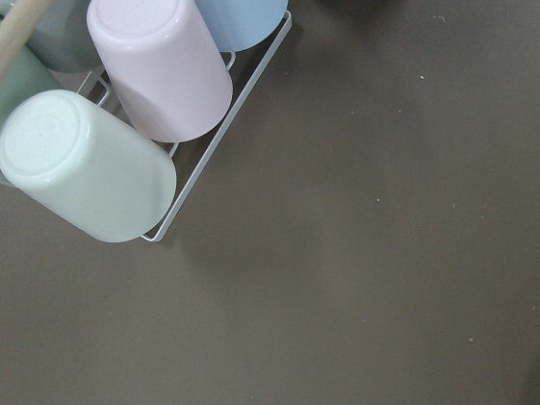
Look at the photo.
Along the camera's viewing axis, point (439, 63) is 0.372 metres out.
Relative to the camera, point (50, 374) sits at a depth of 0.370 metres.
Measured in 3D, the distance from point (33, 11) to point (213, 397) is 0.291 metres.
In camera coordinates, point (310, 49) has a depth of 0.386 metres.
